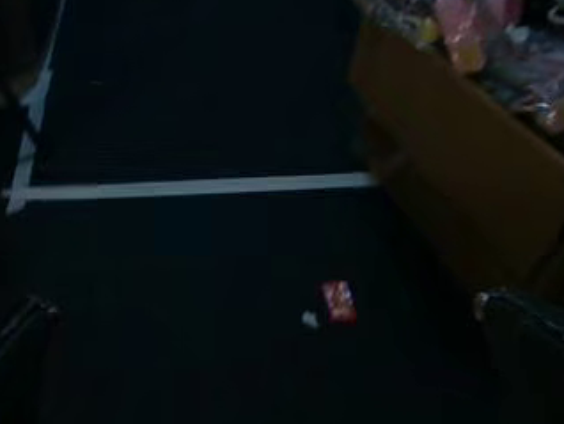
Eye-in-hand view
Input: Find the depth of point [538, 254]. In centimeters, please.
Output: 94.6 cm
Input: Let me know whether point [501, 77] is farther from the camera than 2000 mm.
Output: no
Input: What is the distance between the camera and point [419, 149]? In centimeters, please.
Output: 109.7 cm
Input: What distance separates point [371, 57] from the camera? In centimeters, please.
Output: 114.4 cm
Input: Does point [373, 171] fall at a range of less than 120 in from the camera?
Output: yes
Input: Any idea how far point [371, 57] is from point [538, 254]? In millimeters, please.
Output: 398 mm
